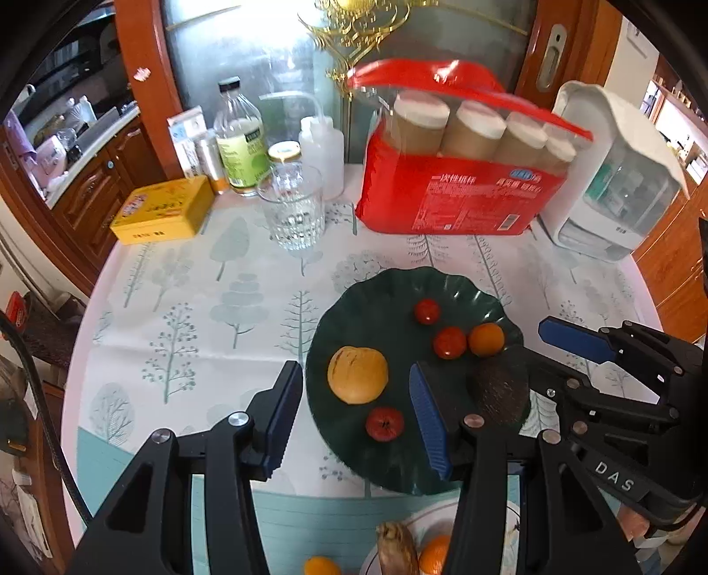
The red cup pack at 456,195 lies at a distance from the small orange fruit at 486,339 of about 17.0 centimeters.
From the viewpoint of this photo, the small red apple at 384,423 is 22.2 centimeters away.
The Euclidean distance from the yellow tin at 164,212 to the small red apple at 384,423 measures 41.2 centimeters.
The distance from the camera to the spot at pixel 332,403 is 24.2 centimeters.
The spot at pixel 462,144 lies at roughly 23.6 centimeters from the camera.
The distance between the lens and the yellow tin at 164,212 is 32.8 centimeters.
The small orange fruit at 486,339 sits 25.9 centimeters from the camera.
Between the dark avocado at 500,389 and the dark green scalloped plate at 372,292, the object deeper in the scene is the dark green scalloped plate.
